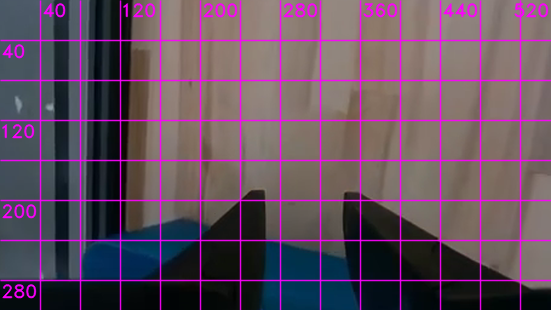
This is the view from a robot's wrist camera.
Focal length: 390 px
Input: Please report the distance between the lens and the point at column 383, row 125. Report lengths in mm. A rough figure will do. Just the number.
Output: 215
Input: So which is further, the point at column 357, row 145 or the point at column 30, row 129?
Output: point at column 30, row 129
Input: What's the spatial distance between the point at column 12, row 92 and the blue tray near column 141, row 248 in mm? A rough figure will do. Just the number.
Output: 1657
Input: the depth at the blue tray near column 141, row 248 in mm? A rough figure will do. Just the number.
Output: 212
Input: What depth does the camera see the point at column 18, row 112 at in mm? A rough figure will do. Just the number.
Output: 1532
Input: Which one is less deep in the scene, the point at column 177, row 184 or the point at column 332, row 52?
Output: point at column 332, row 52
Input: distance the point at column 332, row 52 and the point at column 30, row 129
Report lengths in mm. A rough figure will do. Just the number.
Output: 1632
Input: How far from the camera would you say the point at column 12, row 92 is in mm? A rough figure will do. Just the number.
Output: 1529
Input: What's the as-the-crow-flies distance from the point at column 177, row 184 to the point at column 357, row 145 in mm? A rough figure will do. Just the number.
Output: 128
